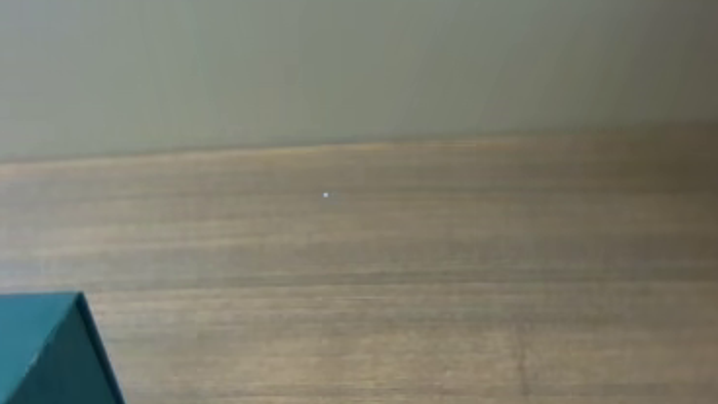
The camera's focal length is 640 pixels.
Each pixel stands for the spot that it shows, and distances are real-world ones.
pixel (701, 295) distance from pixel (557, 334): 10.2 centimetres.
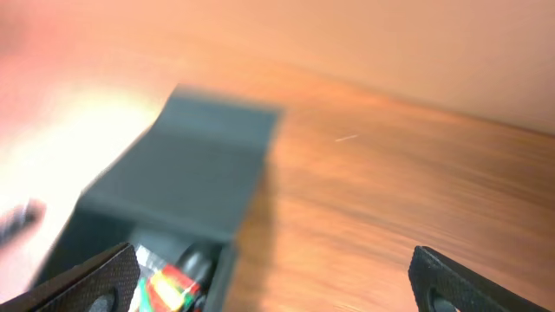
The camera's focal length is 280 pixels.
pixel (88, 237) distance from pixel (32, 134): 24.1 centimetres.
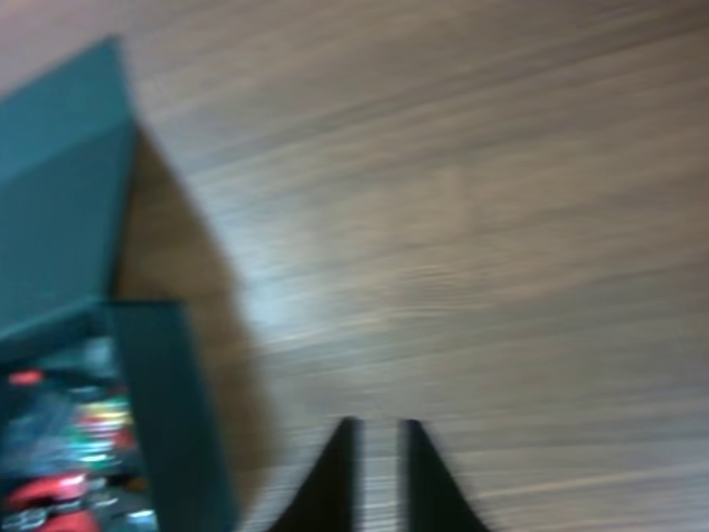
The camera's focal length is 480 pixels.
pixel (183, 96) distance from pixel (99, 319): 18.9 centimetres.
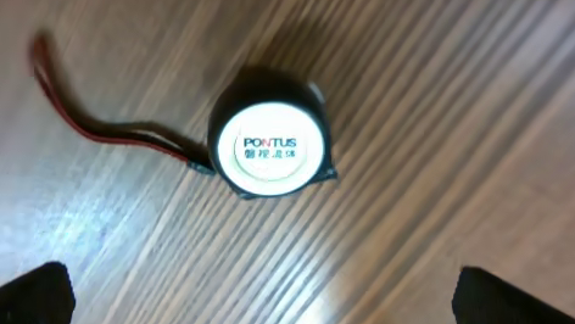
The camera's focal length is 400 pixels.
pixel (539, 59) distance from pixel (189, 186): 18.7 centimetres.
